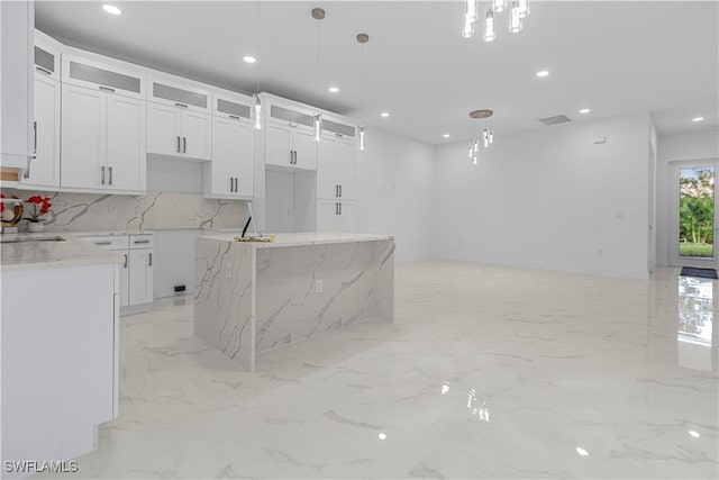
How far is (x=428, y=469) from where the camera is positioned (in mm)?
1589

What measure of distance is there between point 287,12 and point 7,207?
3.15 meters

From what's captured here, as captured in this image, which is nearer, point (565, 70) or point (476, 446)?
point (476, 446)

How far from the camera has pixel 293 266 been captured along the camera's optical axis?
3.21 m

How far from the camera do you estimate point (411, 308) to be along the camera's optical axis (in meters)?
4.38

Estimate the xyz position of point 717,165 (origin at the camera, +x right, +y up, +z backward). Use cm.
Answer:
(735, 152, -766)

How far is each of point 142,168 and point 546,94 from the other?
18.6 ft

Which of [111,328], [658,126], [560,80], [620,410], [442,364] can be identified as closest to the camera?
[111,328]

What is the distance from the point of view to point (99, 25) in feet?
12.1

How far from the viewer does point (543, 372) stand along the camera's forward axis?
260 centimetres

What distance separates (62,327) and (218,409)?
0.89 m

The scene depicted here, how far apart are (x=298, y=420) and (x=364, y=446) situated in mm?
405

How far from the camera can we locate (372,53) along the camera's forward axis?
4.25 metres

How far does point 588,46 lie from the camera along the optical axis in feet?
13.2

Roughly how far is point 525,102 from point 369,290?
4340 mm

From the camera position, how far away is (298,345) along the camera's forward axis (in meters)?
3.15

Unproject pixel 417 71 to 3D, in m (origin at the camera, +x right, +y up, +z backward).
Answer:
(0.74, 2.16, -4.78)

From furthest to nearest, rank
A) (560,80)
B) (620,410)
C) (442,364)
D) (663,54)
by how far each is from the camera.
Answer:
(560,80) > (663,54) > (442,364) > (620,410)

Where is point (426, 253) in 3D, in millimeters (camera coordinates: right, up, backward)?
(1698, -342, -9477)

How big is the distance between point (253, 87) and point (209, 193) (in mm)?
1726

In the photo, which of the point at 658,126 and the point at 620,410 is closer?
the point at 620,410

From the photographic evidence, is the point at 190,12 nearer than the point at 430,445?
No

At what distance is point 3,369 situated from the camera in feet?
4.73
